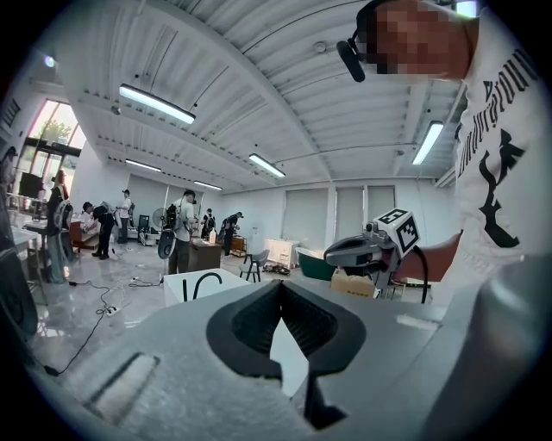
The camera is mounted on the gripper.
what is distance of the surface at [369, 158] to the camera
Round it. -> 8 feet
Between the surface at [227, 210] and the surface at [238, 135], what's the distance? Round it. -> 14 feet
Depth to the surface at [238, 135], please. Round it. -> 8 feet
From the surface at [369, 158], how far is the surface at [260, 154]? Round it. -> 8 feet
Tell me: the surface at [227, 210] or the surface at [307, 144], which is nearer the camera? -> The surface at [307, 144]
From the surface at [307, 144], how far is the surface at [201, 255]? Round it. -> 9 feet
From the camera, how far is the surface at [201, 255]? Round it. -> 7 feet
